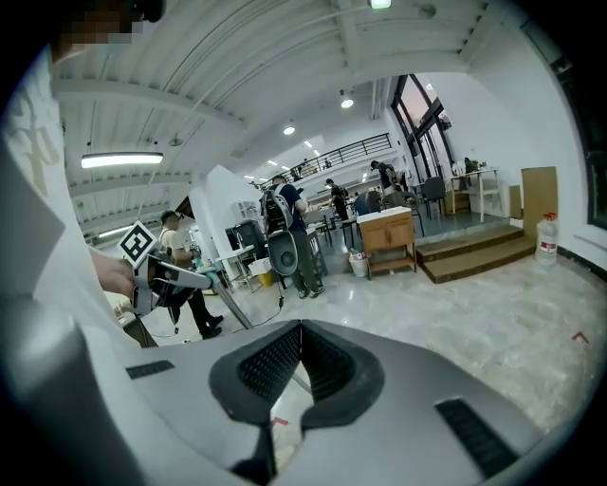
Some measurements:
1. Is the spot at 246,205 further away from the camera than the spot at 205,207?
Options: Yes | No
Yes
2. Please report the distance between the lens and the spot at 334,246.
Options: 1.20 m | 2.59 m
2.59 m
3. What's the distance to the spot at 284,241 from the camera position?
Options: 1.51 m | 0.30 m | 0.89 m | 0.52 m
1.51 m
